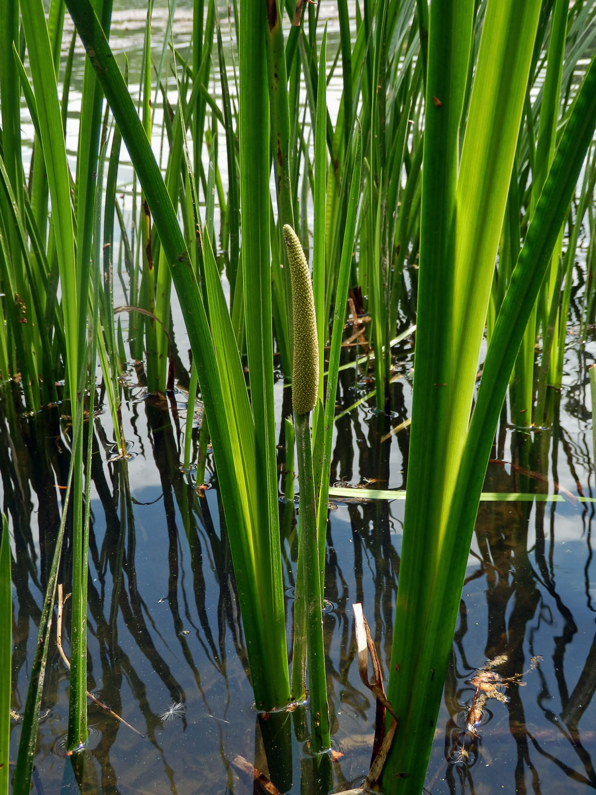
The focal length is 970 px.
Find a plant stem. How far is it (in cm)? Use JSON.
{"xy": [310, 585], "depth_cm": 34.8}
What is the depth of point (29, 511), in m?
0.545
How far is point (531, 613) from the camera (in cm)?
44.2
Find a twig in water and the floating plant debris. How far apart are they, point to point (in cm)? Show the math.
Twig in water: pixel (68, 664), depth ≈ 42.0 cm
Floating plant debris: pixel (485, 692), depth ≈ 40.0 cm
Difference across the image ≈ 17.7 cm
Depth difference = 42.0 − 40.0 = 2.0 cm
Straight-line distance = √(difference across the image² + depth difference²) = √(17.7² + 2.0²) = 17.8 cm
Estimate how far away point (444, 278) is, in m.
0.302
